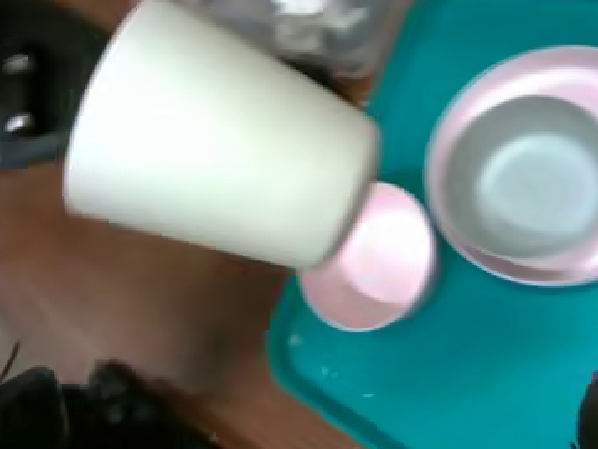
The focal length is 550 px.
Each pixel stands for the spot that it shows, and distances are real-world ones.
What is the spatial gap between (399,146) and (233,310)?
0.762 feet

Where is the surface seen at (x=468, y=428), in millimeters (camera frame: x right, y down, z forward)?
(123, 147, 394)

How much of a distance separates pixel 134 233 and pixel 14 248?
0.938ft

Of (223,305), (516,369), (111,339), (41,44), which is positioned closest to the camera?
(41,44)

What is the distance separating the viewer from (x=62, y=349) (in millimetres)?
707

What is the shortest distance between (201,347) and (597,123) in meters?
0.42

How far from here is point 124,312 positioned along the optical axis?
0.65 metres

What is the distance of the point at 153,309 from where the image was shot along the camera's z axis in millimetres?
627

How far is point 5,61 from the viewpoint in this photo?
0.649ft

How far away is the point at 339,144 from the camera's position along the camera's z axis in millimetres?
165

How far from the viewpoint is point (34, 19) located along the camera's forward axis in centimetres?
19.5

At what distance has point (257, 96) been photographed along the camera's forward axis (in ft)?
0.51

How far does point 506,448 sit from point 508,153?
8.47 inches

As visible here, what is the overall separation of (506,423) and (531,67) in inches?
10.54

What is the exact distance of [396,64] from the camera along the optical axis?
0.50 m

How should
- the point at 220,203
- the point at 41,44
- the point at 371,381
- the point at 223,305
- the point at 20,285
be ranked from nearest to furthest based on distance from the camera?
the point at 220,203 < the point at 41,44 < the point at 371,381 < the point at 223,305 < the point at 20,285

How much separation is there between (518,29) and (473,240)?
0.658 ft

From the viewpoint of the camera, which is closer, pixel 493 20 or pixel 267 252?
pixel 267 252

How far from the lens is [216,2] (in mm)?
705

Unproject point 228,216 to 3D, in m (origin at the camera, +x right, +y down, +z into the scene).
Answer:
(-0.021, -0.002, 0.162)

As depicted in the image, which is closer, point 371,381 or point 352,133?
point 352,133

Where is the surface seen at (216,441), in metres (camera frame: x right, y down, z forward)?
(-0.077, 0.204, 0.525)
